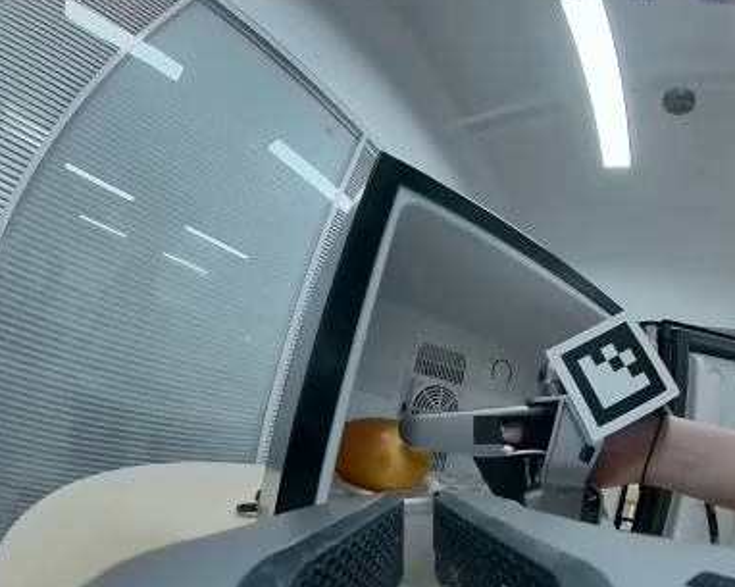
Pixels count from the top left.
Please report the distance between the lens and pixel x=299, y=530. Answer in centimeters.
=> around 6.8 centimeters
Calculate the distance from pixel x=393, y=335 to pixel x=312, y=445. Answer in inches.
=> around 10.0 inches
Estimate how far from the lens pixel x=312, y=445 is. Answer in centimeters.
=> around 14.8 centimeters
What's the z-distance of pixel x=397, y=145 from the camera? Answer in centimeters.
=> around 181.1 centimeters
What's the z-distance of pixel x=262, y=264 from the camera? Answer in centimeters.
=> around 118.9 centimeters
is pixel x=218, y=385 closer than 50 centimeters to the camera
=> nope
